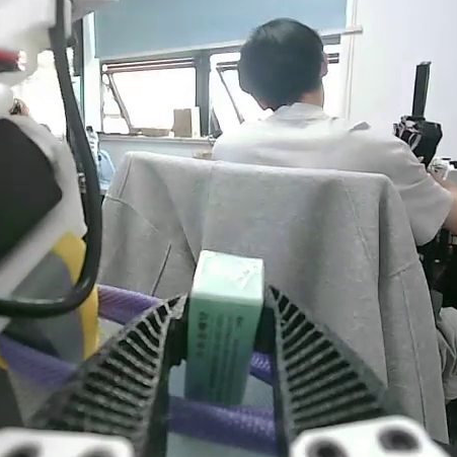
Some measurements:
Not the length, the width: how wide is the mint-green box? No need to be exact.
I'd put it at 2 cm.
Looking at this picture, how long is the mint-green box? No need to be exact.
close to 5 cm
